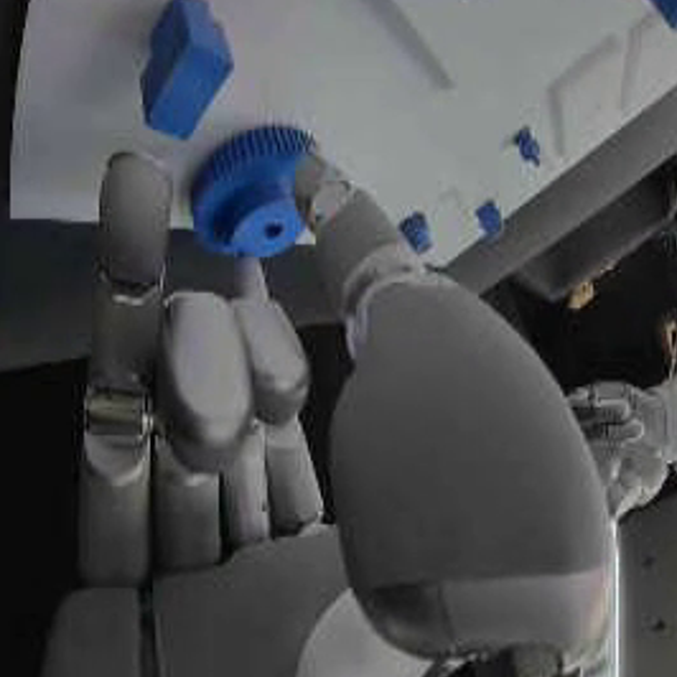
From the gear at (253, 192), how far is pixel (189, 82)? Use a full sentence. Pixel (189, 82) lies at a distance from the gear at (253, 192) of about 61 mm.
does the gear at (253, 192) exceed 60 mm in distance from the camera Yes.
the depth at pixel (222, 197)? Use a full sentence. In this image, the depth of pixel (222, 197) is roughly 120 mm.
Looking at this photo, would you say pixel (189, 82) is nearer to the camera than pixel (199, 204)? Yes.
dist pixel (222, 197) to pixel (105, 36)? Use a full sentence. The distance separating pixel (222, 197) and pixel (105, 36) is roughly 64 mm.
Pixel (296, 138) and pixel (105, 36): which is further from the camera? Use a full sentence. Comparing pixel (105, 36) and pixel (296, 138), the more distant object is pixel (296, 138).
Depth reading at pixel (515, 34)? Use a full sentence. Pixel (515, 34) lies at roughly 108 mm from the camera.
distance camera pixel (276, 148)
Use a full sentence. Measured from the camera, pixel (276, 148) is 115 mm away.
